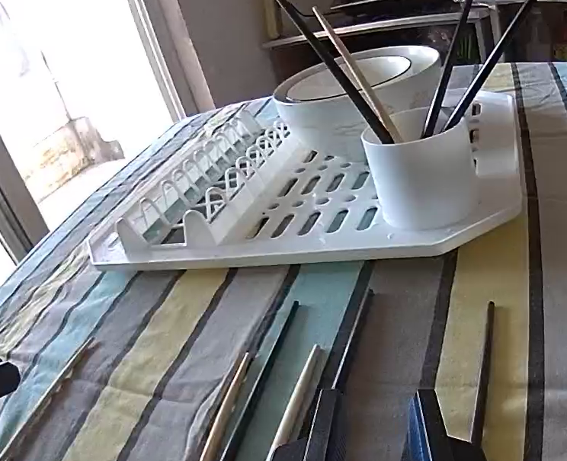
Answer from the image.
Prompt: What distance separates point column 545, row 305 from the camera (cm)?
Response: 21.6 centimeters.

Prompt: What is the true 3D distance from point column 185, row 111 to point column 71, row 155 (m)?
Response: 2.734 meters.

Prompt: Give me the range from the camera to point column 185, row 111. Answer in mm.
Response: 1420 millimeters.

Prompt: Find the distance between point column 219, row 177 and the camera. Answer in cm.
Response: 49.8 centimeters.

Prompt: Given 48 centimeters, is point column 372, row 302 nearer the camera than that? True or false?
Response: True.

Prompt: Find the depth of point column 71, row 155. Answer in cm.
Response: 368.2 centimeters.

